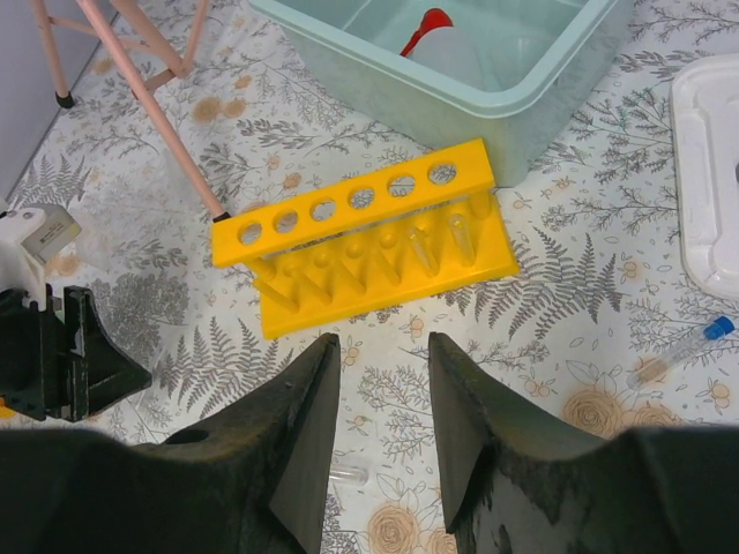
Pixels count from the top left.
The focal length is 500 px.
How much deeper does the spot at (27, 77) sit in the image than the spot at (470, 372)? Measure in centimetres. A rough figure will do. Just the number. -> 60
Note to self: check how much farther the spot at (19, 301) is from the camera than the spot at (192, 448). Measure in centimetres. A rough figure will do. Just the number. -> 28
Estimate how far from the lens the spot at (180, 266) is. Measure in centimetres. A rough figure will do. Just the number. -> 53
